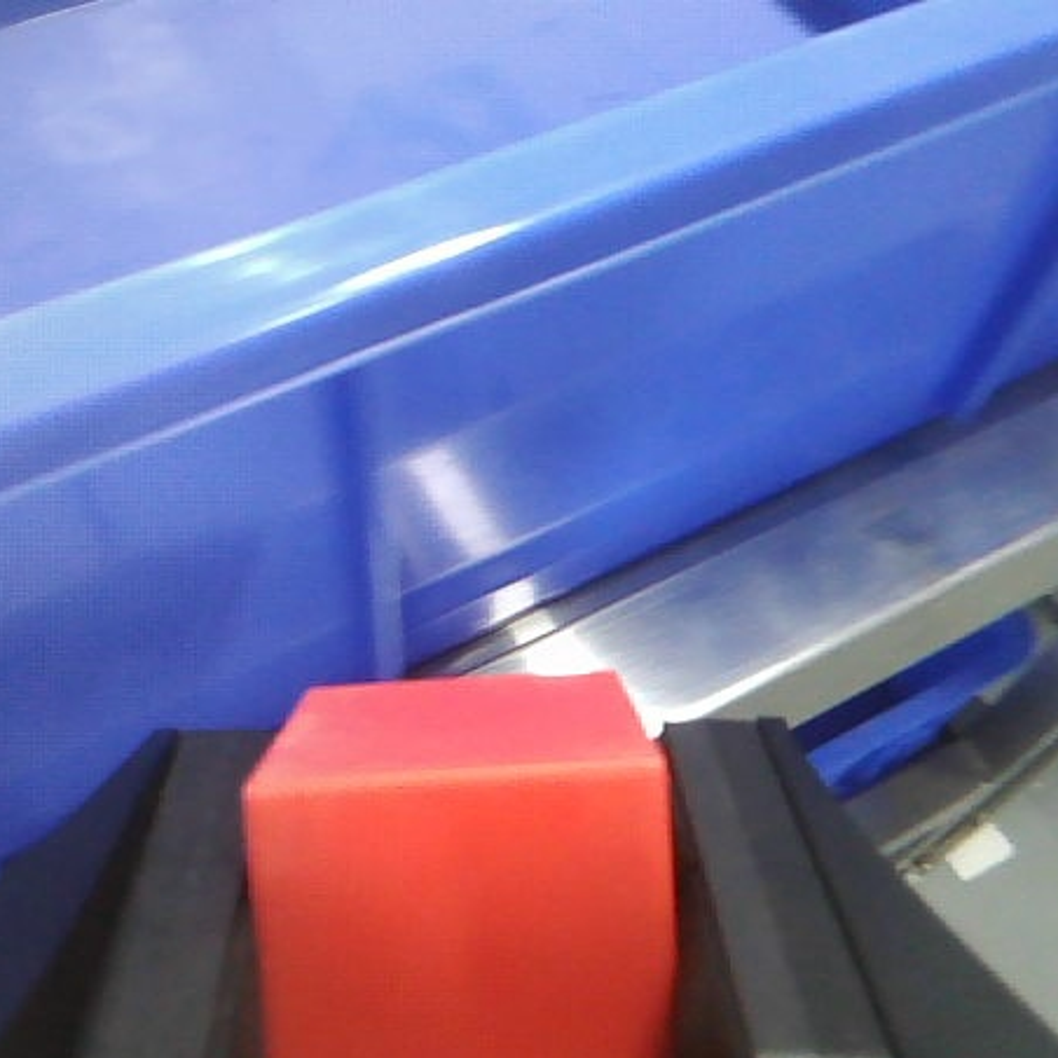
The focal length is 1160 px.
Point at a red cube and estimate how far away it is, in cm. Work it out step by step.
Position in the image: (462, 836)
Edge pixels: (254, 910), (673, 896)
Apparent size = √((673 - 254)² + (910 - 896)²) = 419 px
Real size ≈ 3.4 cm
Depth = focal length · real size / apparent size = 1160 · 3.4 / 419 = 9.4 cm
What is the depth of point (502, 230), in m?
0.16
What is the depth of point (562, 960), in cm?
9.5
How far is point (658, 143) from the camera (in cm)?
17.3
